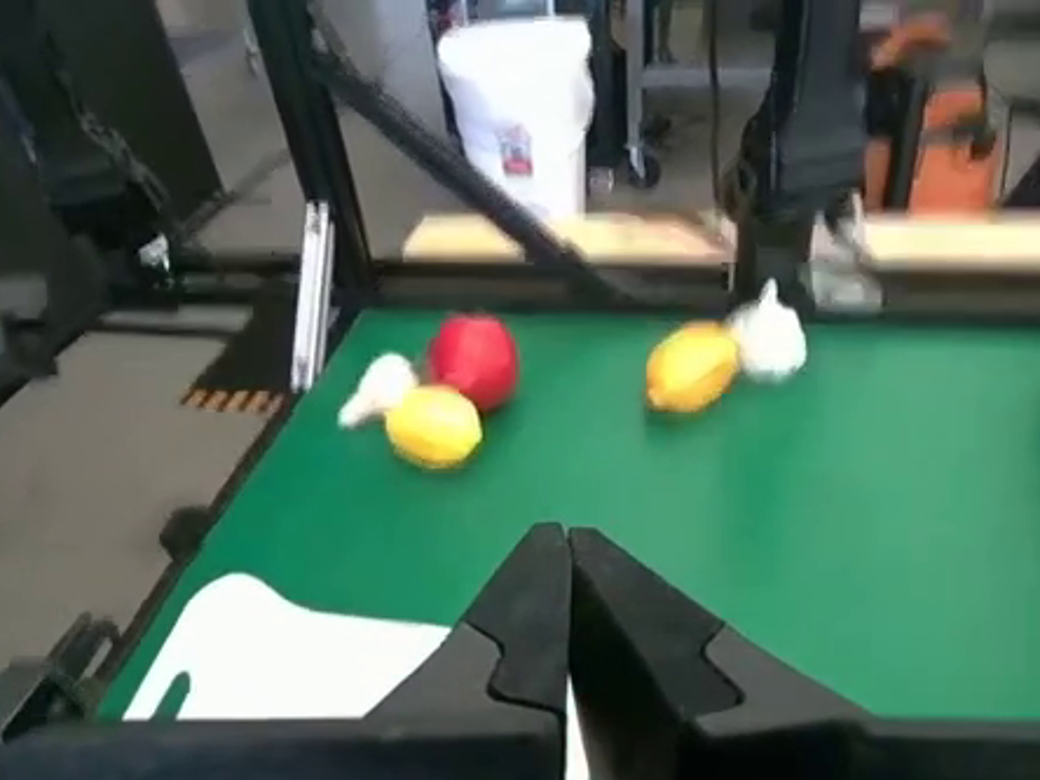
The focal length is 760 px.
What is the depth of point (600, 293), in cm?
64.0
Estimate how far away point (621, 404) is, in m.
0.561
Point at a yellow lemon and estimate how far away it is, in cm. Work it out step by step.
Position in the image: (432, 422)
Opposite edges: (405, 458), (464, 398)
Span in the image = sqrt((464 - 405)^2 + (458 - 398)^2) = 84 px
Real span: about 5.7 cm
Depth = focal length * real span / span in the image = 760 * 5.7 / 84 = 51.6 cm
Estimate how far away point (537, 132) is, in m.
2.215
